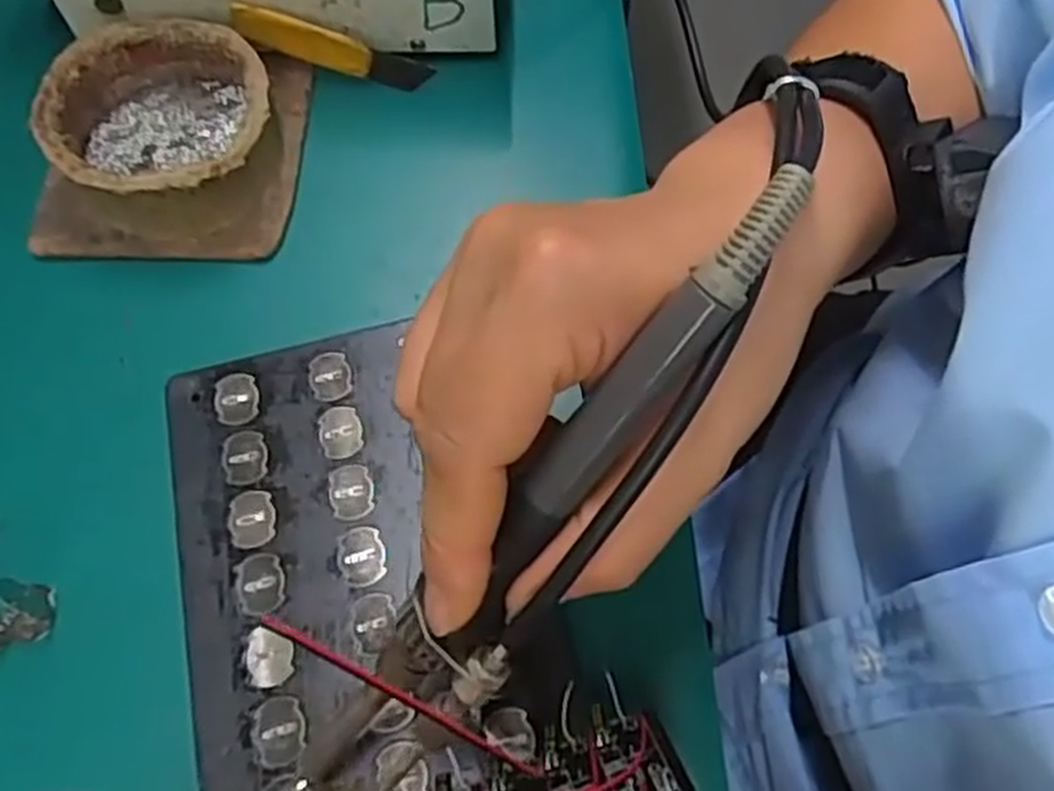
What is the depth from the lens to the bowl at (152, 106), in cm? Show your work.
Opposite edges: (31, 109), (271, 109)
True size across the line of sight ≈ 9.4 cm
Size in pixels = 271 − 31 = 240 px
Focal length ≈ 910 px
Distance = focal length × true size ÷ size in pixels = 910 × 9.4 ÷ 240 = 35.6 cm
